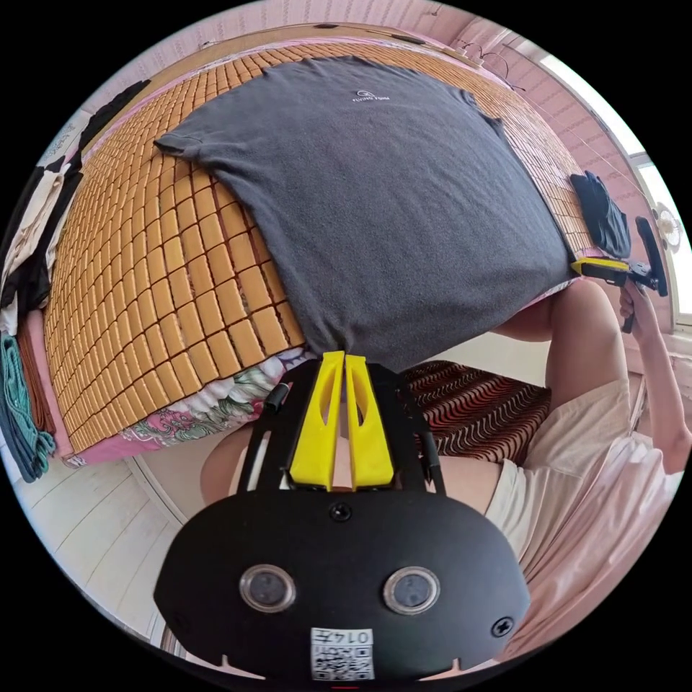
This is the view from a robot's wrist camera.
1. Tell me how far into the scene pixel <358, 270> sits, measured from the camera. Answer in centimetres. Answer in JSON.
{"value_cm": 21.2}
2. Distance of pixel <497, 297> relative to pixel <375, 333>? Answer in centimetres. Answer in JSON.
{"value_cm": 19.6}
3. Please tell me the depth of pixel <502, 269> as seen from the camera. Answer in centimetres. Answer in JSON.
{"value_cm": 23.5}
